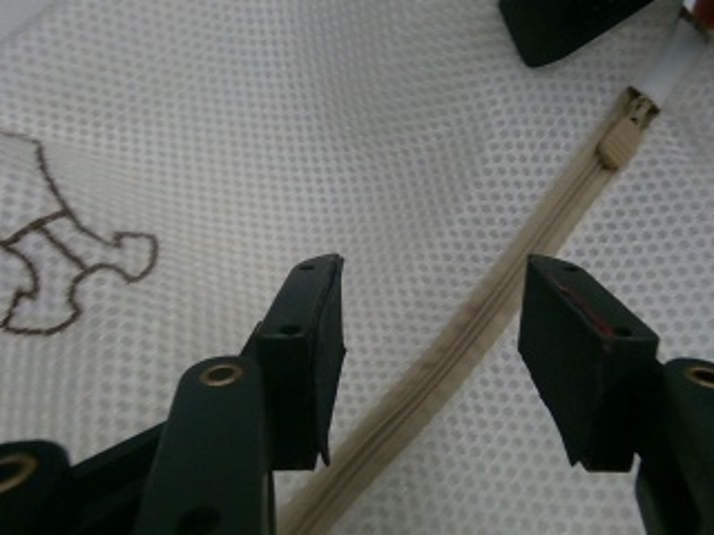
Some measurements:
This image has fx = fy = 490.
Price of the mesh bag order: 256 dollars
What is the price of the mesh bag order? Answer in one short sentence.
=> The mesh bag order costs 256 dollars.
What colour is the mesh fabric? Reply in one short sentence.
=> The mesh fabric is white.
How far is point (x=123, y=471) from where the picture was taken, in cm? Just the number.
=> 6.5
Find the depth of point (x=378, y=168). (Unit: cm) Just the number.
=> 18.0
Is point (x=351, y=114) nearer to the camera than point (x=505, y=420), or the other way round?
=> point (x=505, y=420)
Which is at a greater distance from the camera, the zipper at (x=471, y=324) or point (x=291, y=453)?
=> zipper at (x=471, y=324)
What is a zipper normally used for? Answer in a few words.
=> Opening and closing fabric items
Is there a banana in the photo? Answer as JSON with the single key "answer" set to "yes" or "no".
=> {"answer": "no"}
